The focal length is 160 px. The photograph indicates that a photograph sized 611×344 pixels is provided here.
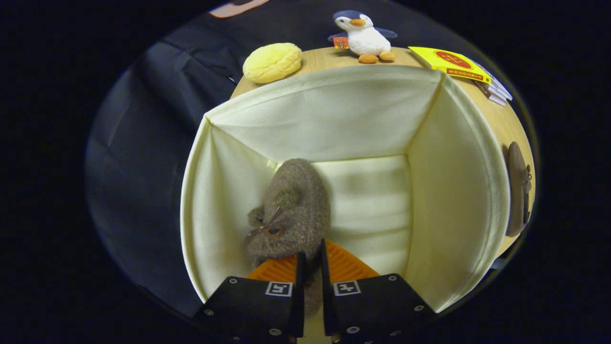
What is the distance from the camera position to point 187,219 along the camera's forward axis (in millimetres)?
94

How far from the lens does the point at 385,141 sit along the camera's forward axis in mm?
170

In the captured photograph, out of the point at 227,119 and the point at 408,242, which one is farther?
the point at 408,242

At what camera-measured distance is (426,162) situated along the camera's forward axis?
13.7cm

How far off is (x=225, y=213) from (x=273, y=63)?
0.385m

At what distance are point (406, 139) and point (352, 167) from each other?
9.1 cm

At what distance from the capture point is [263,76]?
0.990 ft

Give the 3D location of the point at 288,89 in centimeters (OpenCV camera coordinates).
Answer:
(-1.6, -7.3, 9.4)

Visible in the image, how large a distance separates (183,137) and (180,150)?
0.269 feet

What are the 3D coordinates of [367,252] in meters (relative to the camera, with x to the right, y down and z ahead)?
(0.081, 0.124, 0.194)

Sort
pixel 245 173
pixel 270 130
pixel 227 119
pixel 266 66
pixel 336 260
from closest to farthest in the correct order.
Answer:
pixel 336 260, pixel 227 119, pixel 270 130, pixel 245 173, pixel 266 66

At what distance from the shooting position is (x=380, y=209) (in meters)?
0.200

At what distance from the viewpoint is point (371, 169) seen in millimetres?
212

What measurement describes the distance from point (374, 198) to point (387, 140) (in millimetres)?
92

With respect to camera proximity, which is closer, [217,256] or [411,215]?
[217,256]

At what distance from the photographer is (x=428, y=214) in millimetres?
134

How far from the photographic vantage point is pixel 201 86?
19.71 inches
